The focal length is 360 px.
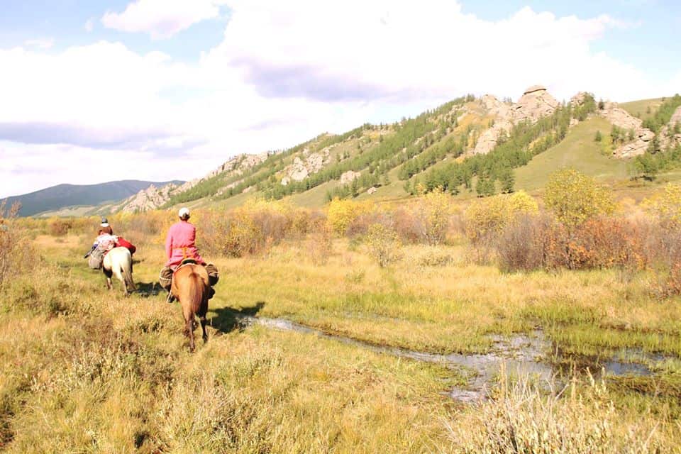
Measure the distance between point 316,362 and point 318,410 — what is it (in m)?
2.48

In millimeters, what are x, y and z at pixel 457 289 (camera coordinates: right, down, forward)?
(5028, 2659, 15469)

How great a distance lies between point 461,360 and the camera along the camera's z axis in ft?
30.1

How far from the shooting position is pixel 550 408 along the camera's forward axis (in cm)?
301

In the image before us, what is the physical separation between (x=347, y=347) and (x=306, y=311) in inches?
179

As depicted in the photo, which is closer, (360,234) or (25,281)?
(25,281)

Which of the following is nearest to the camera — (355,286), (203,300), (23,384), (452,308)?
(23,384)

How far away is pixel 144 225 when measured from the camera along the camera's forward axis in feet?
168

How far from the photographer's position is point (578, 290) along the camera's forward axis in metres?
13.6

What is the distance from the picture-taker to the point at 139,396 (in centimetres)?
540

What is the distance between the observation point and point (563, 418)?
123 inches

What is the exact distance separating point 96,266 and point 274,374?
42.3 ft

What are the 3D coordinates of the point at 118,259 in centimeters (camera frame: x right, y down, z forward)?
(-851, 127, 1387)

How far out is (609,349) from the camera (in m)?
9.44

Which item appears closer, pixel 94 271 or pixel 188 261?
pixel 188 261

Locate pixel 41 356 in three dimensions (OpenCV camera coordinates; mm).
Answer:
(-5472, 2369, 6609)

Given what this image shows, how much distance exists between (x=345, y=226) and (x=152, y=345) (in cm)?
3537

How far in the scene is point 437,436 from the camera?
16.3 ft

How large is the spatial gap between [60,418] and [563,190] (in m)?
23.9

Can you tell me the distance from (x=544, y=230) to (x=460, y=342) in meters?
11.1

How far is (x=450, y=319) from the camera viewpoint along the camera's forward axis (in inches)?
485

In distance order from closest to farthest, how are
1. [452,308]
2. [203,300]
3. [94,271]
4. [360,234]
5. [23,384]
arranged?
1. [23,384]
2. [203,300]
3. [452,308]
4. [94,271]
5. [360,234]

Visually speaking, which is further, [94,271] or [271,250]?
[271,250]
